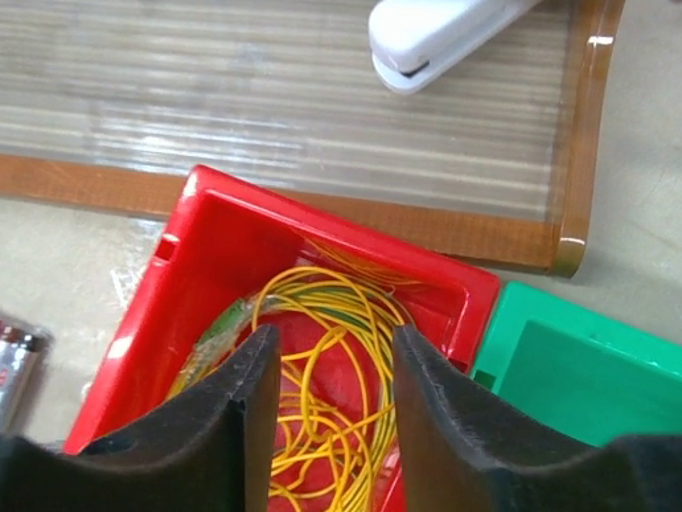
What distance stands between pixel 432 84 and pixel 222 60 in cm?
11.3

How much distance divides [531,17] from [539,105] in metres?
0.046

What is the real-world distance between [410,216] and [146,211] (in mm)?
125

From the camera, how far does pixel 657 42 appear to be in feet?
0.920

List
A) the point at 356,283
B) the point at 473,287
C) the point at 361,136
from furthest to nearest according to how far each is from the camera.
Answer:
1. the point at 361,136
2. the point at 356,283
3. the point at 473,287

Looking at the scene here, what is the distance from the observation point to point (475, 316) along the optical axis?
19.0 centimetres

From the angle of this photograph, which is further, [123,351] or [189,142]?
[189,142]

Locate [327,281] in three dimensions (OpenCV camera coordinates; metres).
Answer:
(-0.006, 0.011, 0.255)

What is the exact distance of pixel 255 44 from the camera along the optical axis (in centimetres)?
31.0

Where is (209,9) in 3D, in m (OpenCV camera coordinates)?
(-0.072, -0.135, 0.318)

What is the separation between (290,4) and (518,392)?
229 millimetres

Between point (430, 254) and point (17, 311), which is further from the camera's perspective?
point (17, 311)

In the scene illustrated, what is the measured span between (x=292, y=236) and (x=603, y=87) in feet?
0.465

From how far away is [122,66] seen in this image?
1.048ft

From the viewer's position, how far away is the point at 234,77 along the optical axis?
1.010ft

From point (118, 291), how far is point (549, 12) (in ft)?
0.847

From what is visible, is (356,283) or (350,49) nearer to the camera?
(356,283)

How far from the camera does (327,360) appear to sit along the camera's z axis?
0.869 feet

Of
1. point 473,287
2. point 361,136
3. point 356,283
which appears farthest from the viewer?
point 361,136

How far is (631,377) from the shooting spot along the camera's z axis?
19.1cm

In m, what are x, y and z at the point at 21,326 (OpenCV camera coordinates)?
(-0.167, 0.037, 0.297)

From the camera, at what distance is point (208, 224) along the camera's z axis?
218 mm

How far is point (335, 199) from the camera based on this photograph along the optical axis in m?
0.269
